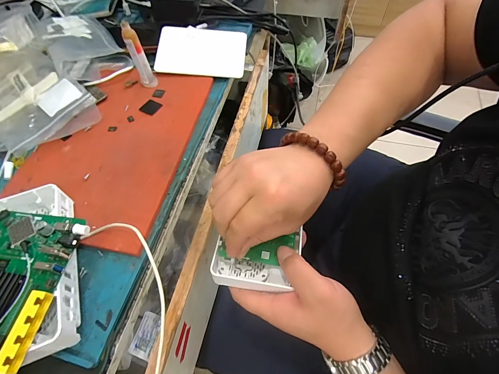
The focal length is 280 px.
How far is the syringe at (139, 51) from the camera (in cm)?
39.2
